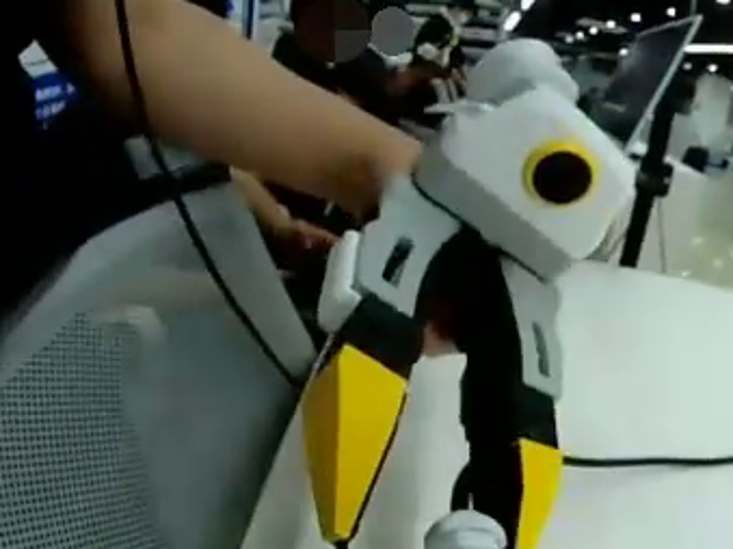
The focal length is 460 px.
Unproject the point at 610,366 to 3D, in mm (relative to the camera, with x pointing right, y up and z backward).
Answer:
(226, -80, -377)

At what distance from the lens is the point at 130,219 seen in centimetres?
27.2

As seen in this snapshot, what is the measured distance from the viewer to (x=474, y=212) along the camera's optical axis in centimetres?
17.8

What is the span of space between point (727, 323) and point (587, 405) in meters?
0.322

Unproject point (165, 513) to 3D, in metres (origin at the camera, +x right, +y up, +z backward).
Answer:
(-0.119, -0.124, -0.214)

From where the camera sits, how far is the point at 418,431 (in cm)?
31.0

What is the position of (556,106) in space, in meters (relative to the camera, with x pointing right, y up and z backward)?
(0.065, 0.064, -0.149)

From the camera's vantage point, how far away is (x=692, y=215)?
5.640 feet

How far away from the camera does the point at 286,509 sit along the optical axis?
250 mm

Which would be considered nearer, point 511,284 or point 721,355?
point 511,284

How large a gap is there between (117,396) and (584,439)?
317 mm

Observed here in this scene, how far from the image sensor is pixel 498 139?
158mm

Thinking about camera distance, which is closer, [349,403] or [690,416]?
[349,403]

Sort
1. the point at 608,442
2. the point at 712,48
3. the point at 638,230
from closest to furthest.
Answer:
the point at 608,442
the point at 638,230
the point at 712,48

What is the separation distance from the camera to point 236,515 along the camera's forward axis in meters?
0.253

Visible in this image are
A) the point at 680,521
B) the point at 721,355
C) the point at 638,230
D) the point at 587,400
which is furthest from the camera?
the point at 638,230

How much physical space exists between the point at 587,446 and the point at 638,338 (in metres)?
0.194

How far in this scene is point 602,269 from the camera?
579mm

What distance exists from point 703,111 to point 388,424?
6.030 meters

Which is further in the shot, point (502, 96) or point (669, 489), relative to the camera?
point (669, 489)

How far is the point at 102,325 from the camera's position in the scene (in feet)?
0.765

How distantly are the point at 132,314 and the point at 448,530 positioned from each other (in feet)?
0.743

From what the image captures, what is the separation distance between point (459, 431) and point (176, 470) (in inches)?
7.72
